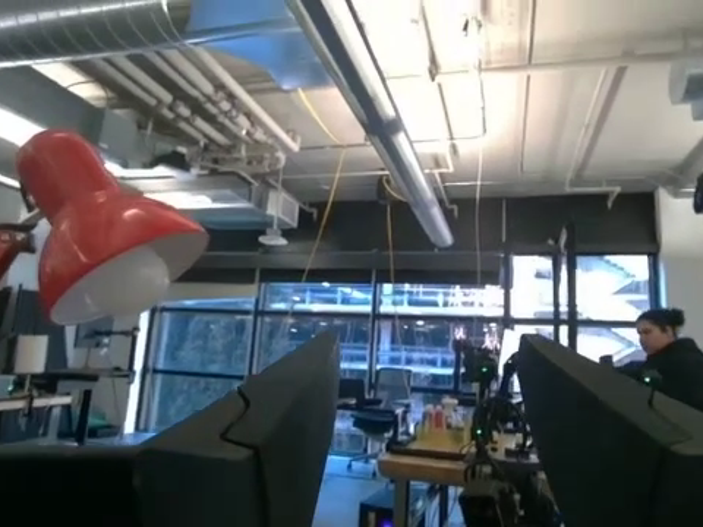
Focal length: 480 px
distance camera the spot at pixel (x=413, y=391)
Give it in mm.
4679 mm
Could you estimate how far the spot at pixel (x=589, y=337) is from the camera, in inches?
169.7 in
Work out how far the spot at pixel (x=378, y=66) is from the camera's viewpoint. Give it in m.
2.139 m
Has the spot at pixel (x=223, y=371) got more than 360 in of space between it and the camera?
No
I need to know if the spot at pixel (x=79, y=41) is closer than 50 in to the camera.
No
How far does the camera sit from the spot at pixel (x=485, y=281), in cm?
476.7 cm
